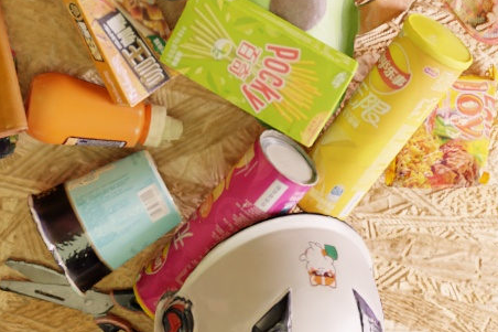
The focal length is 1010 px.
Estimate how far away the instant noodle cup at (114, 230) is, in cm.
96.0
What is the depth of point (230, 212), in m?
0.931
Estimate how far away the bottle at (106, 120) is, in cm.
95.1
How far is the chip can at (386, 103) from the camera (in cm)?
95.0
